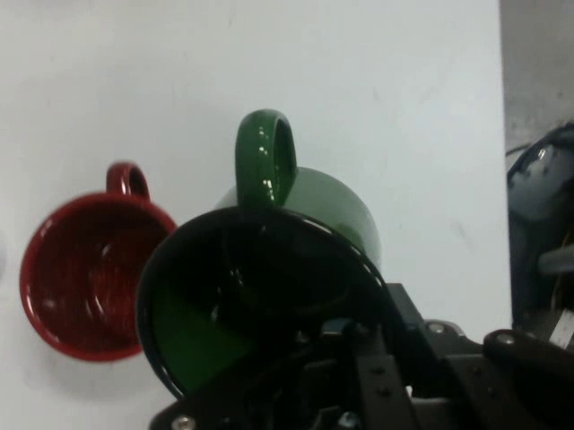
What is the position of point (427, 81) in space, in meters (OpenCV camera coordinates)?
(0.110, -0.105, 0.428)

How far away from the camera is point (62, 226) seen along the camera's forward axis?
1.101ft

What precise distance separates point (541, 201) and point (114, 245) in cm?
55.8

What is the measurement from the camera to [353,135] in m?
0.424

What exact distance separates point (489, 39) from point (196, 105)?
0.236 meters

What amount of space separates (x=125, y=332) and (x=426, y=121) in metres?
0.274

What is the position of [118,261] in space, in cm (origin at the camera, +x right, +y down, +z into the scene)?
(-12.6, 3.5, 40.7)

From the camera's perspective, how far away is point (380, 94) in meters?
0.428

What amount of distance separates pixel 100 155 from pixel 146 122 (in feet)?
0.147

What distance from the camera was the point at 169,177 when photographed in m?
0.425

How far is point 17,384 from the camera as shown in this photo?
1.331ft

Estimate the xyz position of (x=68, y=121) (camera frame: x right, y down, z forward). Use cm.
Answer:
(-17.4, -7.4, 43.6)

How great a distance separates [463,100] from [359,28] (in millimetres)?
101

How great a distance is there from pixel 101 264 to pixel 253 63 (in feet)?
0.645

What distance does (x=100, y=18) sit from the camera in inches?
17.63

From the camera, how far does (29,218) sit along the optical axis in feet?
1.393

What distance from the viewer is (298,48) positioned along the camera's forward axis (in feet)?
1.435

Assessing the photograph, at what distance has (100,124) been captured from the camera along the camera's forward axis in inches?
17.09
